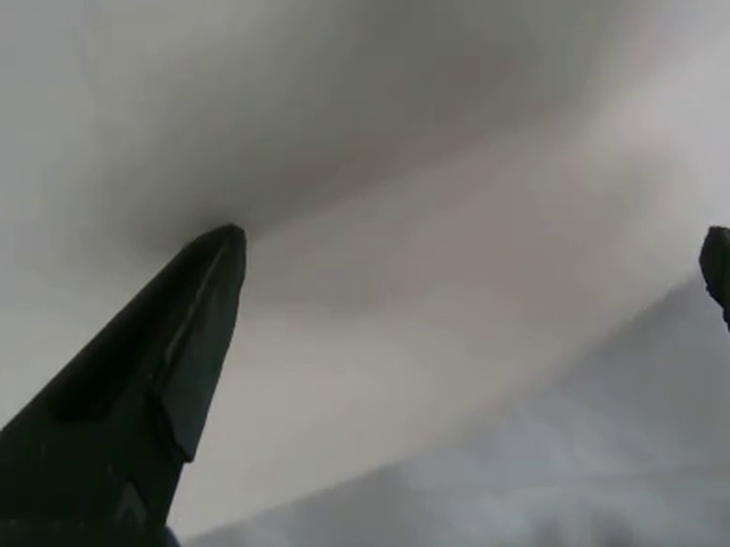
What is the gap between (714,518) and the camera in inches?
22.57

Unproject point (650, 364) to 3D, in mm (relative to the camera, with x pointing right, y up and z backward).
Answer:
(301, -97, -619)

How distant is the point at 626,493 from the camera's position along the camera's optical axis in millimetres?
629

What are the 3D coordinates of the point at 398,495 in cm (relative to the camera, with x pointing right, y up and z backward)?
(4.6, -29.4, -81.7)

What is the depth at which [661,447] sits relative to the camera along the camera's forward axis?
1.993 ft

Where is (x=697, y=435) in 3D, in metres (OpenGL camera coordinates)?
(0.335, -0.165, -0.587)

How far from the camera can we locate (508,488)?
0.715 m

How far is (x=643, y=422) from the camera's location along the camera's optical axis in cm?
62.1

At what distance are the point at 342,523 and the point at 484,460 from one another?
10.07 inches

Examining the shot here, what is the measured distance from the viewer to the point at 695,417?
589 mm

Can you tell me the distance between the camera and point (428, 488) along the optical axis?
787 millimetres

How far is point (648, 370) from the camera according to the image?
24.38 inches

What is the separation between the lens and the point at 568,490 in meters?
0.670
